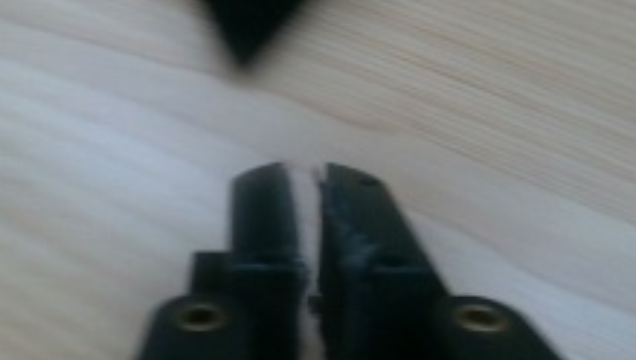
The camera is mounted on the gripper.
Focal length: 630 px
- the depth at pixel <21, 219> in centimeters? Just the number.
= 12.2
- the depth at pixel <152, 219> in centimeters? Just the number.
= 12.6
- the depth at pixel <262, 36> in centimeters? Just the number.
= 14.9
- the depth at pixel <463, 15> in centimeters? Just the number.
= 15.9
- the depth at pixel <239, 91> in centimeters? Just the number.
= 14.2
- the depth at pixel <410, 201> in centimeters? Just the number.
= 13.5
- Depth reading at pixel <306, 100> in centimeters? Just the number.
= 14.3
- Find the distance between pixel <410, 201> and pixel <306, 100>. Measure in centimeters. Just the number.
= 3.2
